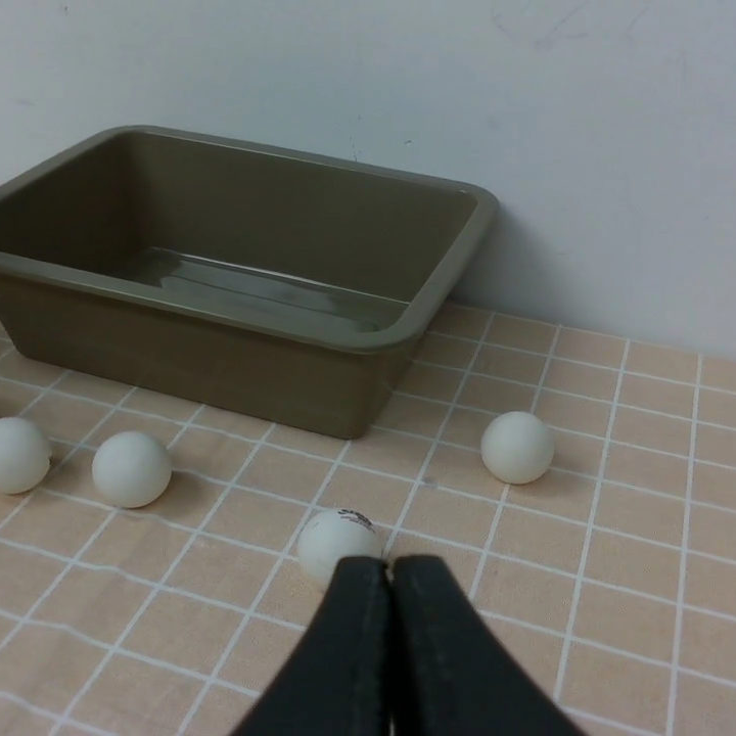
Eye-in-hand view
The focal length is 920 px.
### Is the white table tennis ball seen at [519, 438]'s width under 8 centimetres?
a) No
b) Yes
b

